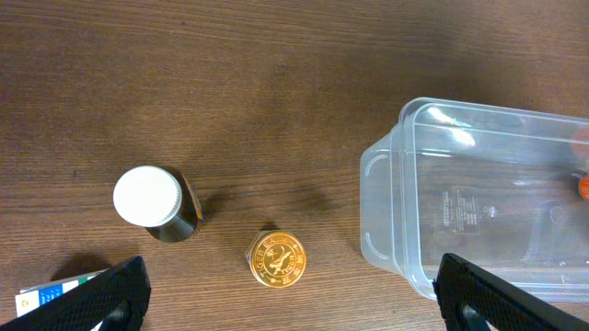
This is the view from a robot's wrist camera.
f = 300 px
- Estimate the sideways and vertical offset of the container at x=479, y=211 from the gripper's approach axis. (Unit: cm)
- Move 19.3 cm right and 10.8 cm down.
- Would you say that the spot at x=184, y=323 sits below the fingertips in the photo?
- Yes.
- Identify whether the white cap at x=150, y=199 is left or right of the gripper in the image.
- Left!
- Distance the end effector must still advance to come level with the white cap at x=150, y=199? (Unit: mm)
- Around 54 mm forward.
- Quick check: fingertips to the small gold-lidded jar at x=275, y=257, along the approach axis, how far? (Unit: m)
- Something like 0.089 m.
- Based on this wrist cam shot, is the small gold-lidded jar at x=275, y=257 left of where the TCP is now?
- Yes
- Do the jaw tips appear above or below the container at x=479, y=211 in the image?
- The jaw tips appear below the container at x=479, y=211 in the image.
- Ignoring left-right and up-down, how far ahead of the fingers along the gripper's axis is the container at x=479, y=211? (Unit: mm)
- 188 mm forward.
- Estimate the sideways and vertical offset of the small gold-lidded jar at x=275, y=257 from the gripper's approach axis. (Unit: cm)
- Go 1.3 cm left and 7.8 cm down.
